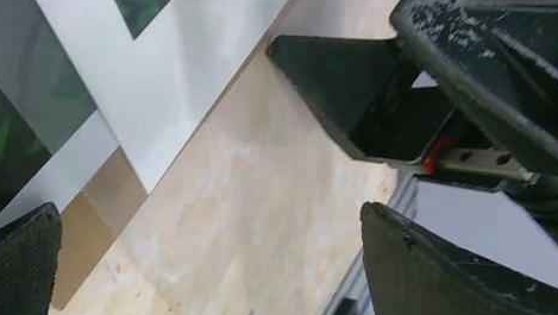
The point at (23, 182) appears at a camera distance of 13.5 cm.
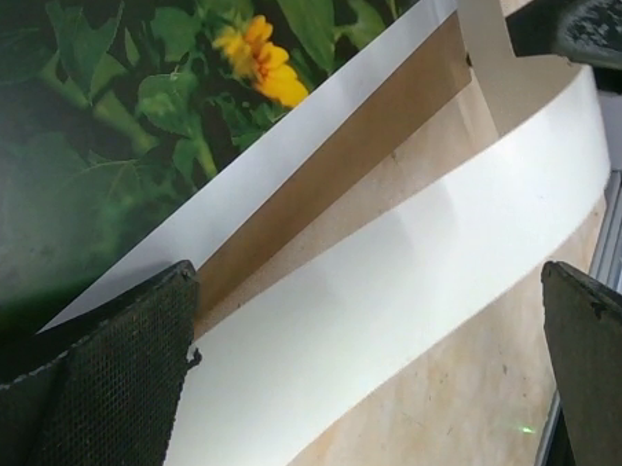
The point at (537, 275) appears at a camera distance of 38.3 cm.
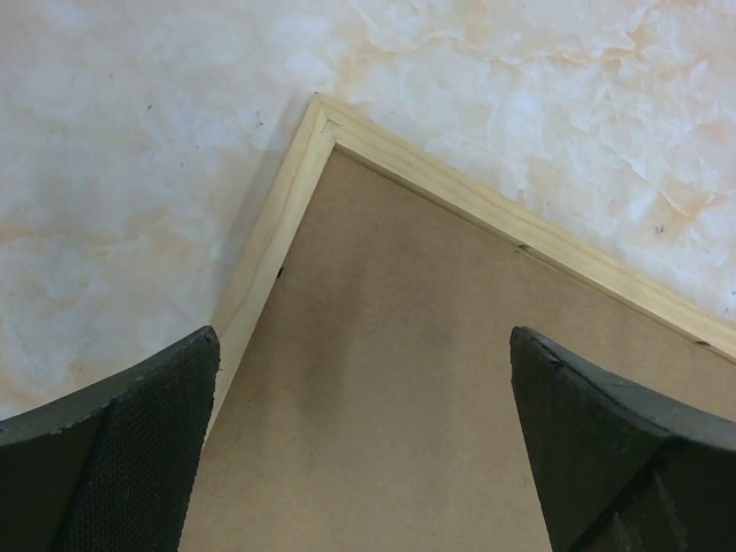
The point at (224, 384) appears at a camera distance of 18.3 cm.
